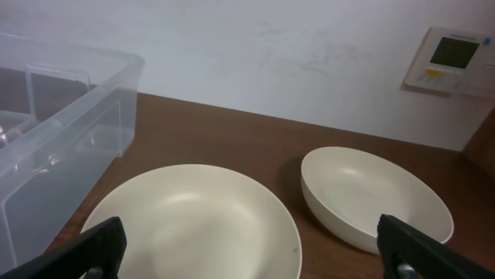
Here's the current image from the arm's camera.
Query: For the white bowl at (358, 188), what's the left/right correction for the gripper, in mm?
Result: Right: 190 mm.
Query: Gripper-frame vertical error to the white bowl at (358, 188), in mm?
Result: Down: 182 mm.
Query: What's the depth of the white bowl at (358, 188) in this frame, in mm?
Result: 425 mm.
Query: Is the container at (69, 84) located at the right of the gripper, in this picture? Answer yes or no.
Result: No.
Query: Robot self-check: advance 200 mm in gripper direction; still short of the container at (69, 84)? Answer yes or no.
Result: Yes.
